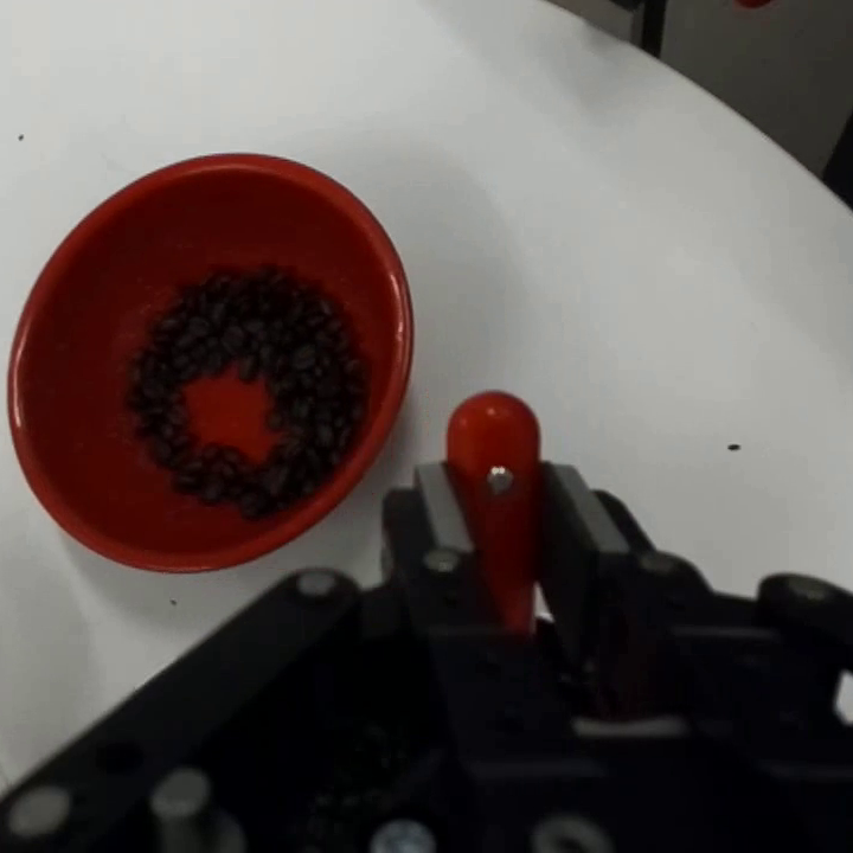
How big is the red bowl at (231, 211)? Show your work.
Real span ~ 15.7 cm
Edge pixels: (77, 539), (341, 186)
Span in pixels = sqrt((341 - 77)**2 + (539 - 186)**2) = 441 px
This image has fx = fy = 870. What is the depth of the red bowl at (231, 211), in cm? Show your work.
Depth = focal length * real span / span in pixels = 870 * 15.7 / 441 = 31.0 cm
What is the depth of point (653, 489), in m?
0.317
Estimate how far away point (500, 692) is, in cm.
9.4
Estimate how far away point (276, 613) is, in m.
0.115
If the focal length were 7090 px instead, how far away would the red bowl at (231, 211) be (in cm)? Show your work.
Depth = focal length * real span / span in pixels = 7090 * 15.7 / 441 = 252.4 cm
